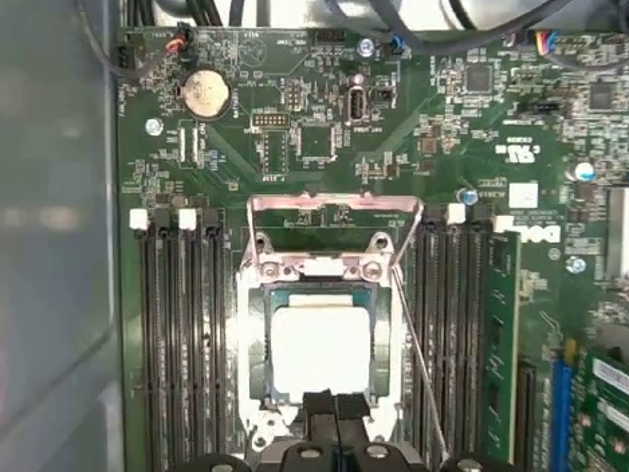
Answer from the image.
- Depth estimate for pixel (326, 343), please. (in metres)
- roughly 0.242 m
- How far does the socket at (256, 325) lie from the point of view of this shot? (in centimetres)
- roughly 24.6 cm
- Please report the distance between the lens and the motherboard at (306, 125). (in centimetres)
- roughly 23.9 cm
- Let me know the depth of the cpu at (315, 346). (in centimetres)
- roughly 24.2 cm
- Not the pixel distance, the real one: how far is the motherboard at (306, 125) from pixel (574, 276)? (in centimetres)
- roughly 14.6 cm
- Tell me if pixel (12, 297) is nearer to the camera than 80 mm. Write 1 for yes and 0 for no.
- 0
